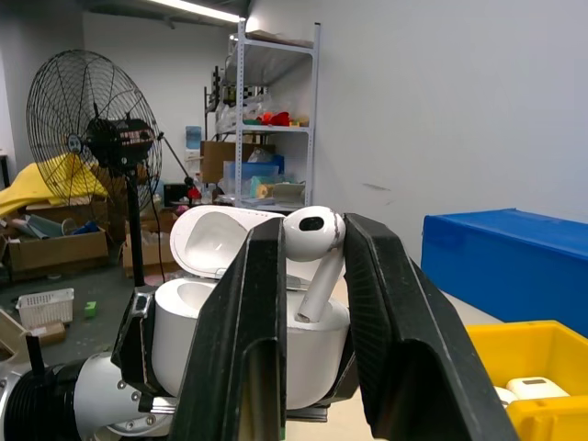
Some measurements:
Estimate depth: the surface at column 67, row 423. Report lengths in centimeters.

Around 23 cm.

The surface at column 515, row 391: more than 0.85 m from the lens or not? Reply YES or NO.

NO.

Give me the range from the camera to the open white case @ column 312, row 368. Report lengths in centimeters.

Around 10 cm.

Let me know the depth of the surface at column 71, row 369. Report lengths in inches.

Around 10 in.

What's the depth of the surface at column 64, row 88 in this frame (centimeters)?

Around 102 cm.

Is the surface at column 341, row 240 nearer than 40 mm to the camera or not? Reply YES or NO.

NO.

